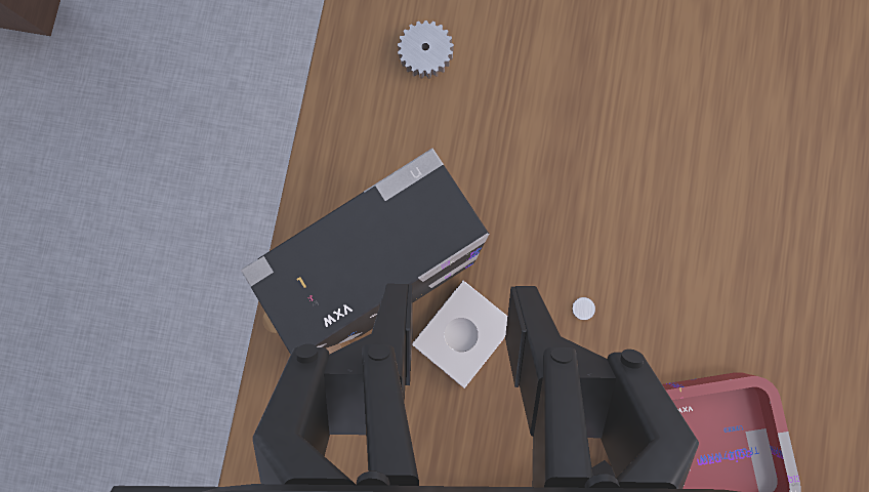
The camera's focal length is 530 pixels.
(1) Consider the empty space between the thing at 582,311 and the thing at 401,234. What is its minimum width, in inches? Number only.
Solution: 3.4
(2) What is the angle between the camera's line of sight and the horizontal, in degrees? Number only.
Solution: 83
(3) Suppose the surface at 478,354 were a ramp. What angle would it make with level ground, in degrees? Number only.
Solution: 1
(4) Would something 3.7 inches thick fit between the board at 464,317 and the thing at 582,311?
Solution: no
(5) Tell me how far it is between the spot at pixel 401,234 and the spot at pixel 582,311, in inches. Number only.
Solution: 9.1
